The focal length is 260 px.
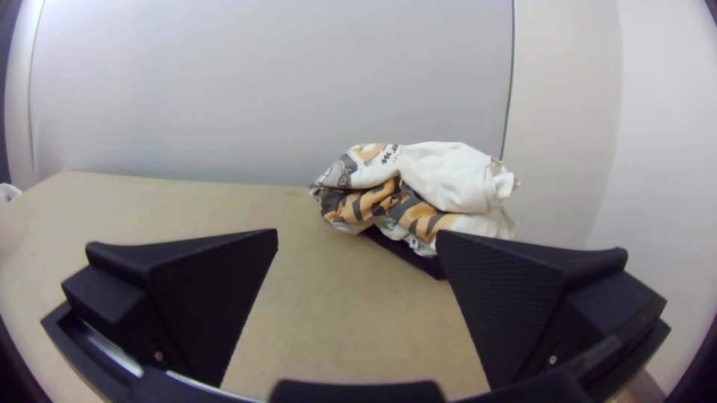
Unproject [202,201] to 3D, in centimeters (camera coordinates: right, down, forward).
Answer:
(-30.6, 5.8, 43.0)

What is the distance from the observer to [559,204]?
74.8 cm

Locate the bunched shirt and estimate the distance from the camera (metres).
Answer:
(448, 175), 0.300 metres

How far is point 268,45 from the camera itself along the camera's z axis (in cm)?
50.8

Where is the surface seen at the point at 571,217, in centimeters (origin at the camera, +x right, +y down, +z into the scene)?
(84.7, 18.5, 75.0)

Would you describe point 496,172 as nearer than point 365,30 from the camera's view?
Yes

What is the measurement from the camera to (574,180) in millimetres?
713

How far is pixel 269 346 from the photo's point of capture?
0.580 feet

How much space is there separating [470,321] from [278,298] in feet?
0.735

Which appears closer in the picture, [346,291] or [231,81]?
[346,291]

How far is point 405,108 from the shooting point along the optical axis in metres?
0.612

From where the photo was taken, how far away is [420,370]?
165 mm

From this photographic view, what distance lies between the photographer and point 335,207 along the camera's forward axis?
0.346 meters

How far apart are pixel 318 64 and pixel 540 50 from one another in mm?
696

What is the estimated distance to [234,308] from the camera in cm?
6.8

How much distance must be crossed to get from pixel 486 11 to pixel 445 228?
2.171 feet

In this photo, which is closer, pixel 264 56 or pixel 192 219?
pixel 192 219

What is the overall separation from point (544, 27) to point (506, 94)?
1.042ft
